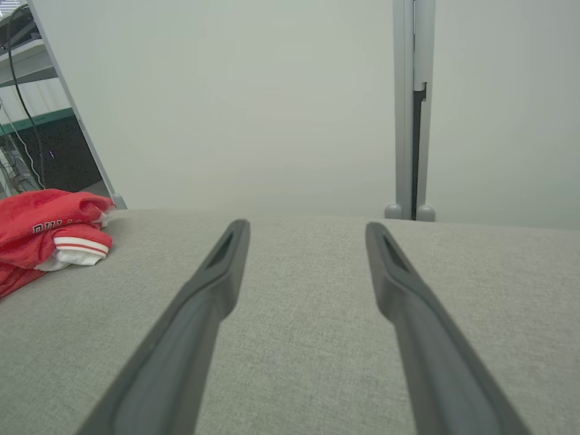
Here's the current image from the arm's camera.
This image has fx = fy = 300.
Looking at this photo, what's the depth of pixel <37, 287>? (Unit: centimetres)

38.5 cm

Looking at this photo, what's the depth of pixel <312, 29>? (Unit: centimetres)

55.5 cm

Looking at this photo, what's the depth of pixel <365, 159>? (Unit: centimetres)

63.6 cm

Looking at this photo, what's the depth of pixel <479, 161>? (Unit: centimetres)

54.1 cm

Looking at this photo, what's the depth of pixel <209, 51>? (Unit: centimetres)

66.7 cm

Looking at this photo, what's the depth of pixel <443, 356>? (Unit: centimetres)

5.9 cm

